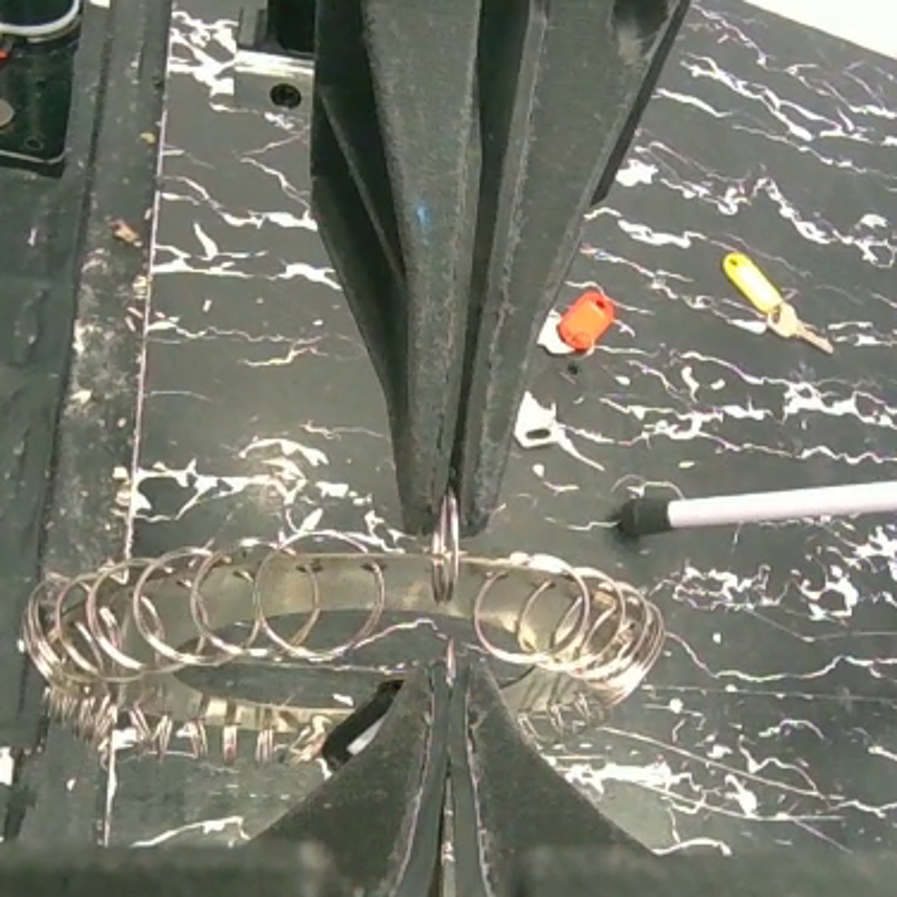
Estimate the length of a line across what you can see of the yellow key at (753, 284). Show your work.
True size ≈ 4.7 cm
Edge pixels: (727, 255), (774, 308)
Size in pixels = √((774 − 727)² + (308 − 255)²) = 71 px
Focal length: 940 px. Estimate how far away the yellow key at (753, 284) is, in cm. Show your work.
Depth = focal length × true size / size in pixels = 940 × 4.7 / 71 = 62.2 cm
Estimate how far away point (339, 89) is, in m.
0.152
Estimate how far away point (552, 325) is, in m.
0.527
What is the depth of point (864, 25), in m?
0.834
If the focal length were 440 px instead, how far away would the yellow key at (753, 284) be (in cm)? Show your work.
Depth = focal length × true size / size in pixels = 440 × 4.7 / 71 = 29.1 cm
